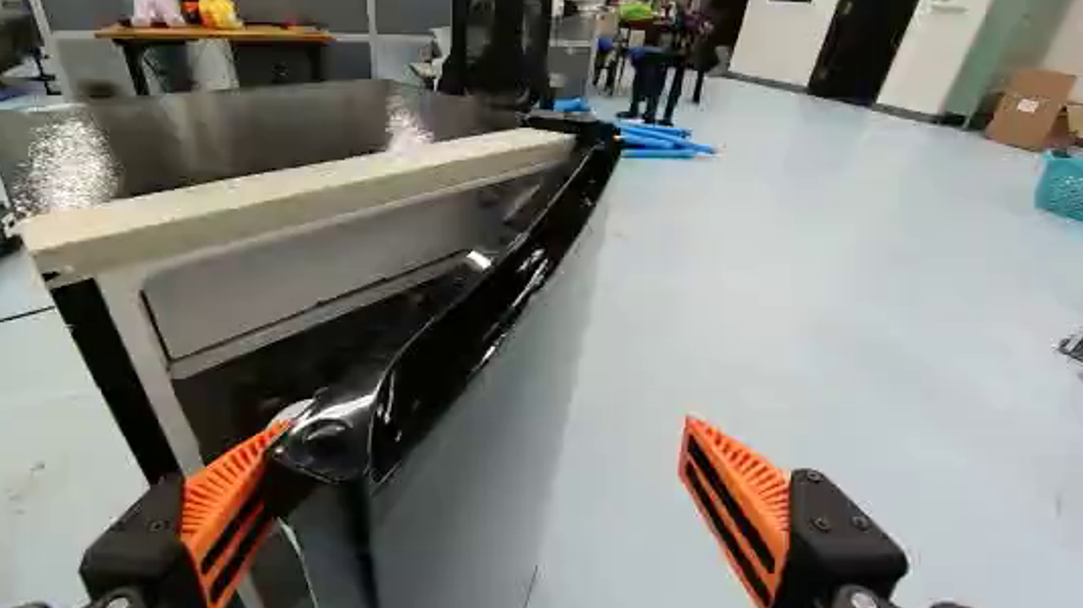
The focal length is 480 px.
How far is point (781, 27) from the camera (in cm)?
610.0
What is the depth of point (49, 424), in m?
1.125
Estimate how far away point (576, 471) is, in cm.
109.4
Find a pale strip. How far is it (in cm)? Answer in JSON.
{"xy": [274, 211], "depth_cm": 29.3}
